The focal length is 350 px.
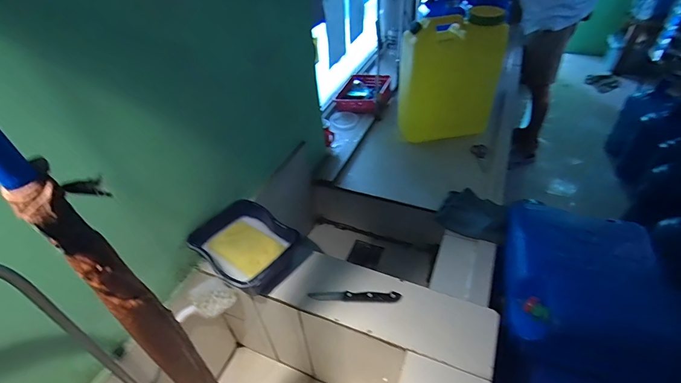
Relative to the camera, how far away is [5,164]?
0.23 meters

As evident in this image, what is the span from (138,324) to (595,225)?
1.01 meters

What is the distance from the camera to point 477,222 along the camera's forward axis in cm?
101.8

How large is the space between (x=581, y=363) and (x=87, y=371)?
3.118 feet

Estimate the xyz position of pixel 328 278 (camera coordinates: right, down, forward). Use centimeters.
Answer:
(-2.6, 18.3, 74.2)

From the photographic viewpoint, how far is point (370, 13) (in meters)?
1.86

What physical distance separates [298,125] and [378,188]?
1.102 ft

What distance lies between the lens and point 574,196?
2.31 m

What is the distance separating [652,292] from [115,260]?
942 millimetres

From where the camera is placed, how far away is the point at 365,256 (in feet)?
4.17

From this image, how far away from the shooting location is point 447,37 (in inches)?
46.23

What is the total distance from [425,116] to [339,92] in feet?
1.37

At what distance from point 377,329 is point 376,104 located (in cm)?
106.1

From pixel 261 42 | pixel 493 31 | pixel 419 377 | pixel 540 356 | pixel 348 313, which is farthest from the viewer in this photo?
pixel 493 31

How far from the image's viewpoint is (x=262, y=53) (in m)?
0.96

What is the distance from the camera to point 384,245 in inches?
50.27

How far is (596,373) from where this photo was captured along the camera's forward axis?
74.4cm

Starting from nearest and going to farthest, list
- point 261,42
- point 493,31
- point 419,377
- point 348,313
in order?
1. point 419,377
2. point 348,313
3. point 261,42
4. point 493,31

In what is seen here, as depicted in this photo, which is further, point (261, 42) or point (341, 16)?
point (341, 16)

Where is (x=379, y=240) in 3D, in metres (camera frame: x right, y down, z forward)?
(0.142, 0.179, 1.292)

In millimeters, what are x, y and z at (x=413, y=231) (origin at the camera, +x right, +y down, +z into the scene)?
(250, 135, 1206)

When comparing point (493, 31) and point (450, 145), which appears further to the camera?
point (450, 145)

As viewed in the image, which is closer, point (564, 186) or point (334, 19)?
point (334, 19)
